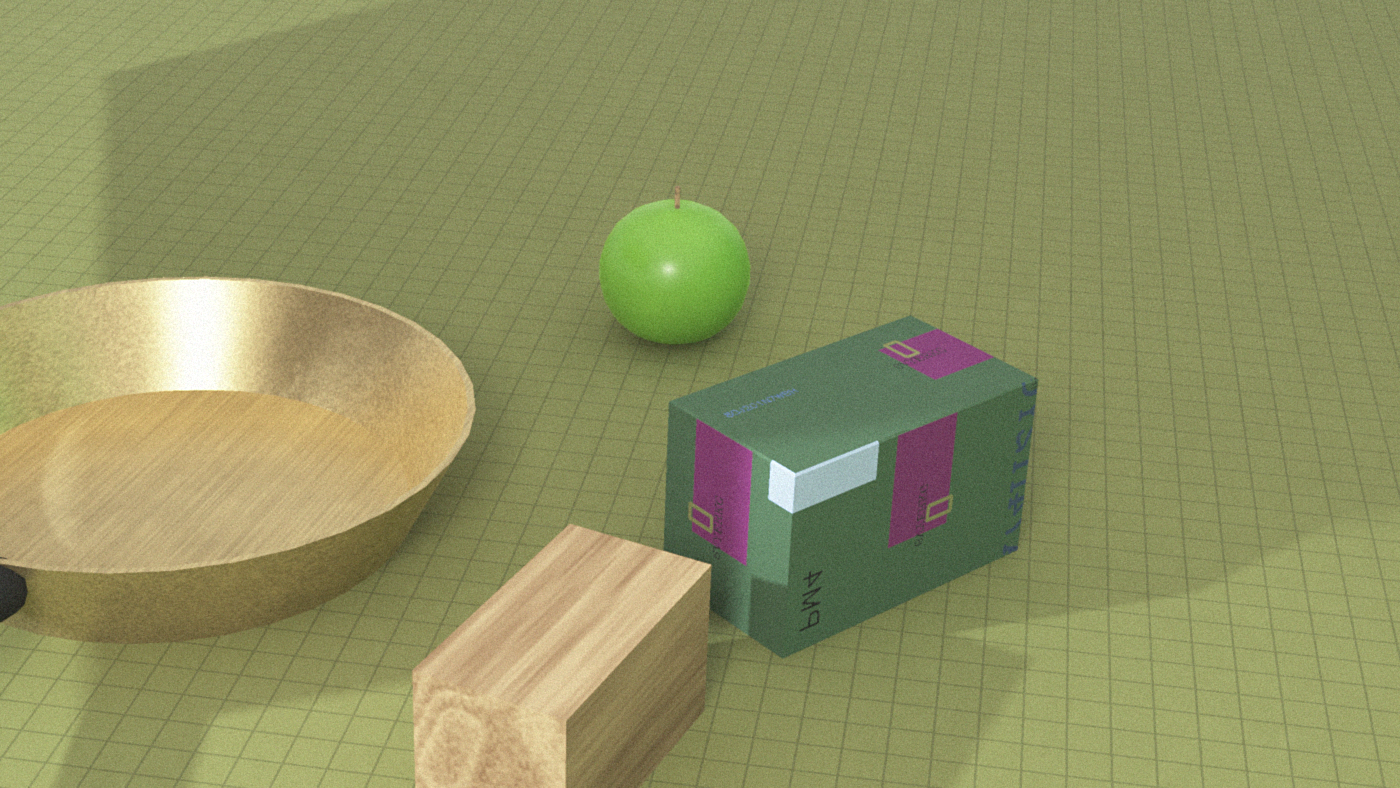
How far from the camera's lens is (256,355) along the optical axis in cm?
96.2

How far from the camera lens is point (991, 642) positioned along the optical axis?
2.689ft

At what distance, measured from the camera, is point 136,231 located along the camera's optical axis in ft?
3.66

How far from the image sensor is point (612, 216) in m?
1.16

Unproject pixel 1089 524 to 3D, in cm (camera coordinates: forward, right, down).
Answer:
(89.8, 15.7, 5.3)

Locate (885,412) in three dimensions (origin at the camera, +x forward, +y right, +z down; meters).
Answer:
(0.812, 0.068, 0.007)

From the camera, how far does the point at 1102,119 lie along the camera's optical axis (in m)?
1.31

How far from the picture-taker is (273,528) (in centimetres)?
86.3

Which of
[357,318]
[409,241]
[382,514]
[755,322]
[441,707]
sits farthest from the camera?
[409,241]

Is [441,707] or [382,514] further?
[382,514]

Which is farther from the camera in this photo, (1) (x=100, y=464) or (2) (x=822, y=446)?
(1) (x=100, y=464)

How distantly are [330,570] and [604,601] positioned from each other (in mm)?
130

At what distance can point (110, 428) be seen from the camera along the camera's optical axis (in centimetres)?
92.9

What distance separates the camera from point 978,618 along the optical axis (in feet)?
2.73

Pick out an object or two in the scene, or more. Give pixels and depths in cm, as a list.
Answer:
- box (848,479): 78.9 cm

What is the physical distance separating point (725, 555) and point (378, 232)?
1.262ft

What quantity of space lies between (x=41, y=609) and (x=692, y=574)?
23.3 cm

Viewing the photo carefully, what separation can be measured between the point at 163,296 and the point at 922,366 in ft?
1.11
